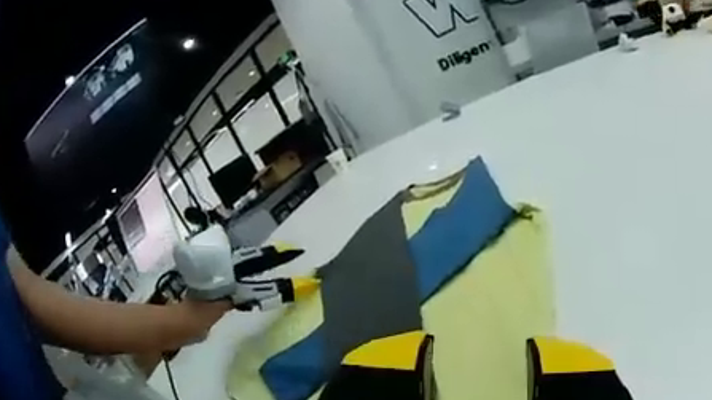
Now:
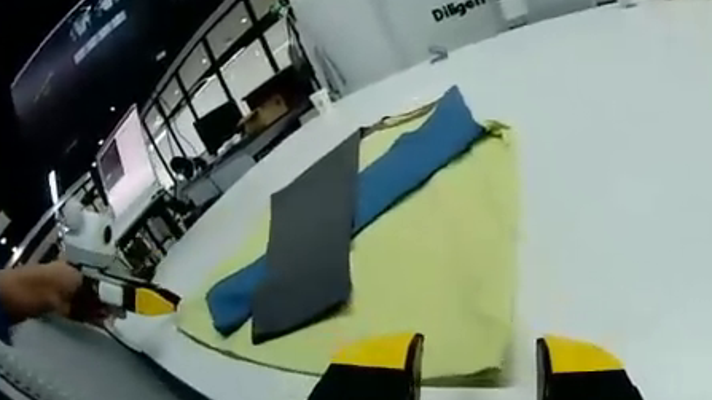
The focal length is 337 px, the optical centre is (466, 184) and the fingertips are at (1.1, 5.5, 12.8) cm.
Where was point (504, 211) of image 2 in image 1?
[541, 296]
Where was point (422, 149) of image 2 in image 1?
[457, 228]
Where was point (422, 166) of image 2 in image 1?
[460, 248]
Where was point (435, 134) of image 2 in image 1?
[466, 212]
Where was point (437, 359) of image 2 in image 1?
out of view
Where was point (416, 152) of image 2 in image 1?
[451, 231]
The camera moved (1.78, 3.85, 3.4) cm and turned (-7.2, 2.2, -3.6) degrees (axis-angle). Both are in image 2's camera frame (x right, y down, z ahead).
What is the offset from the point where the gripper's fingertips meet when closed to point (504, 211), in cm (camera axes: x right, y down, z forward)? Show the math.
In image 1: (541, 296)
Lens distortion: too large to triangulate
Depth by eye ~ 21.2 cm
Right of the camera = (x - centre x) * depth / focal length = (504 - 466) * 21.2 / 337 = 2.4 cm
Down from the camera = (y - centre y) * depth / focal length = (211 - 184) * 21.2 / 337 = 1.7 cm
From the fingertips = (right, down, depth) - fingertips = (2.4, 1.7, 21.2) - (1.1, 5.5, 12.8) = (1.3, -3.8, 8.4) cm
Between the fingers? no
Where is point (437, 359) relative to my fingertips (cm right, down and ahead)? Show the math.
In image 1: out of view, so can't triangulate
Depth by eye ~ 13.6 cm
Right of the camera ~ -1.3 cm
Down from the camera ~ 7.8 cm
From the fingertips = (right, down, depth) - fingertips = (-1.3, 7.8, 13.6) - (1.1, 5.5, 12.8) = (-2.4, 2.3, 0.8) cm
Between the fingers? no
